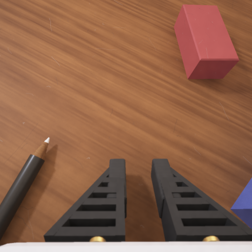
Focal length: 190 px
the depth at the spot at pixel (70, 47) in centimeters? Approximately 14.9 cm.
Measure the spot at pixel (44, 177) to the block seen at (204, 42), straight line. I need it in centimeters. ~13.6 cm
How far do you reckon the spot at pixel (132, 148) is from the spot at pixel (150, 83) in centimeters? About 5.2 cm.
